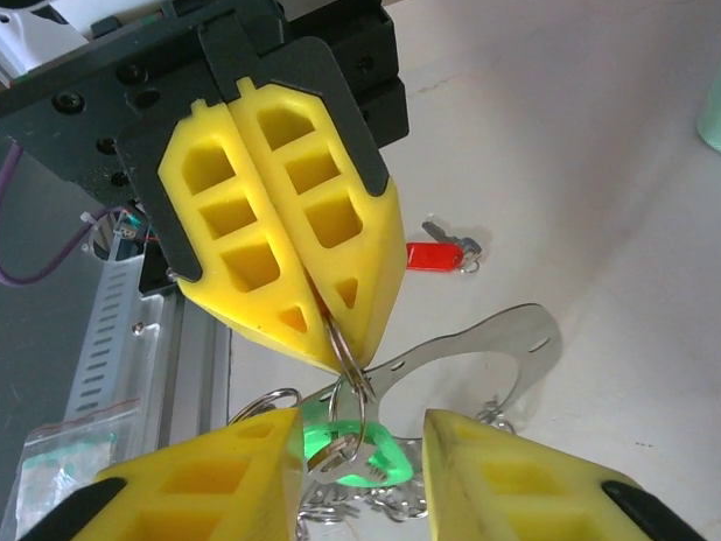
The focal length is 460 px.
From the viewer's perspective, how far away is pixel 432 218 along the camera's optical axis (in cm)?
34.7

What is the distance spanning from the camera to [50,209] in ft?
1.62

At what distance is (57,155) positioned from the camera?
0.12m

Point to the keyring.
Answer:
(363, 413)

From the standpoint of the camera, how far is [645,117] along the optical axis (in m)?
0.35

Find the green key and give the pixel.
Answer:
(376,454)

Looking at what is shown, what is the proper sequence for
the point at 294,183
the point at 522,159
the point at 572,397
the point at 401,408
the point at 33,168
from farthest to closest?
1. the point at 33,168
2. the point at 522,159
3. the point at 401,408
4. the point at 572,397
5. the point at 294,183

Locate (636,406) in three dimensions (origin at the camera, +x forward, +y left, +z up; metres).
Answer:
(0.237, -0.143, -0.070)

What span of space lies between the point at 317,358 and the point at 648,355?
0.751ft

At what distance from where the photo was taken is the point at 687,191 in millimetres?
302

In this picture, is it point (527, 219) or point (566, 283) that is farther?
point (527, 219)

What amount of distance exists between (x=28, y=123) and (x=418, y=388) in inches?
8.95

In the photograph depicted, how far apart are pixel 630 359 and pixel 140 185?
257 mm

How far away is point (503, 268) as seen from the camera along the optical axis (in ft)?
1.00

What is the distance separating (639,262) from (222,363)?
0.28 meters

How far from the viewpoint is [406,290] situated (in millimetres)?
317

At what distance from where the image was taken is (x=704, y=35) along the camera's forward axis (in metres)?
0.38

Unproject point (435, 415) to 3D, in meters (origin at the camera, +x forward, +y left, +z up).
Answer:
(0.086, -0.014, -0.027)

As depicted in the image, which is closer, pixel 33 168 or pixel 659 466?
pixel 659 466

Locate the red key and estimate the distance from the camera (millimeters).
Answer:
[436, 255], 319 millimeters

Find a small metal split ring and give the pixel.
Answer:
[345, 353]
